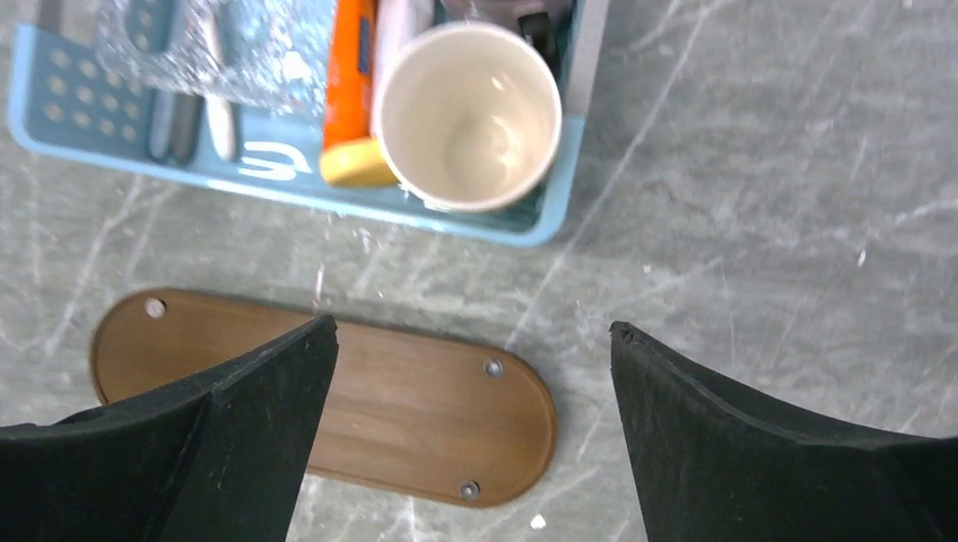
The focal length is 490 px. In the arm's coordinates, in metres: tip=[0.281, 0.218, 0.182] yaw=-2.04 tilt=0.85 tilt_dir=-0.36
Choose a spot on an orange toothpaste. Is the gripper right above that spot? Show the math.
Orange toothpaste: pixel (350, 51)
Going straight down, the gripper lands at: (514, 291)
Offset right in the picture ≈ -0.093 m
Offset up in the picture ≈ 0.143 m
Picture right, in the arm's axes = (cos(yaw), sin(yaw)) = (cos(-2.04), sin(-2.04)) = (-0.452, -0.892)
Picture up, in the arm's axes = (-sin(yaw), cos(yaw)) = (0.892, -0.452)
Move = offset right × picture right + offset up × picture up = -0.093 × (-0.452, -0.892) + 0.143 × (0.892, -0.452) = (0.170, 0.018) m
New position = tip + move = (0.281, 0.218) + (0.170, 0.018) = (0.451, 0.236) m
Distance to move = √(0.170² + 0.018²) = 0.171 m
Lined up (within 0.02 m)? 0.171 ≥ 0.02, so no
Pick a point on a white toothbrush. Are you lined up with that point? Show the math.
White toothbrush: pixel (220, 119)
Going straight down, the gripper lands at: (514, 291)
Offset right in the picture ≈ -0.191 m
Offset up in the picture ≈ 0.114 m
Picture right, in the arm's axes = (cos(yaw), sin(yaw)) = (cos(-2.04), sin(-2.04)) = (-0.452, -0.892)
Picture up, in the arm's axes = (-sin(yaw), cos(yaw)) = (0.892, -0.452)
Move = offset right × picture right + offset up × picture up = -0.191 × (-0.452, -0.892) + 0.114 × (0.892, -0.452) = (0.188, 0.119) m
New position = tip + move = (0.281, 0.218) + (0.188, 0.119) = (0.469, 0.337) m
Distance to move = √(0.188² + 0.119²) = 0.222 m
Lined up (within 0.02 m)? 0.222 ≥ 0.02, so no
